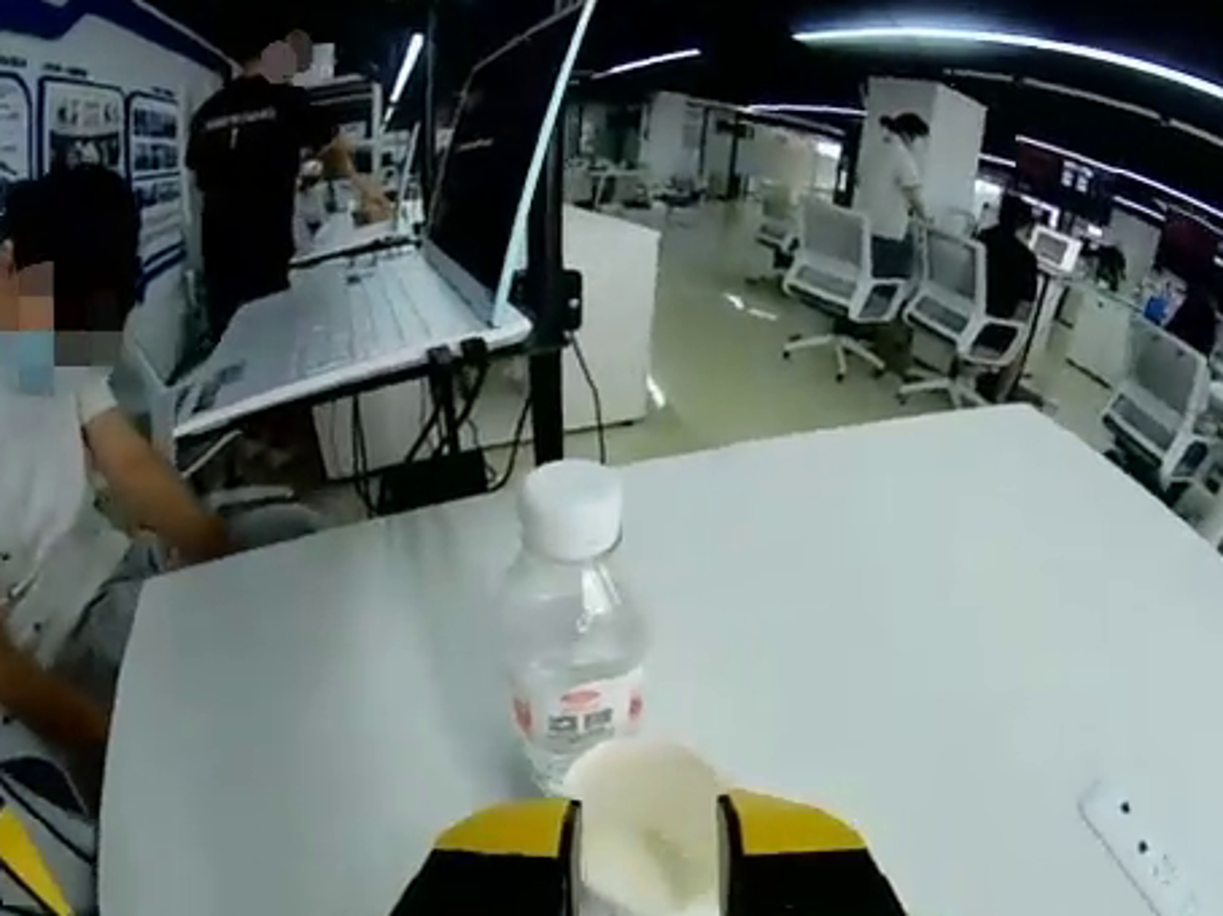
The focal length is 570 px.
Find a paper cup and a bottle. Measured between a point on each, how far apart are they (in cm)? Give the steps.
Paper cup: pixel (645, 790), depth ≈ 19.8 cm
Bottle: pixel (567, 612), depth ≈ 18.3 cm
Difference in the image plane ≈ 7.4 cm
Depth difference = 19.8 - 18.3 = 1.5 cm
Total distance = sqrt(difference in the image plane^2 + depth difference^2) = sqrt(7.4^2 + 1.5^2) = 7.6 cm
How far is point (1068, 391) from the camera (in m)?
3.10
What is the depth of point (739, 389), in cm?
246.9
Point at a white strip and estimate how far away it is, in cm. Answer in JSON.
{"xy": [680, 55], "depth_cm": 393.6}
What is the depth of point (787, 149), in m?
4.28
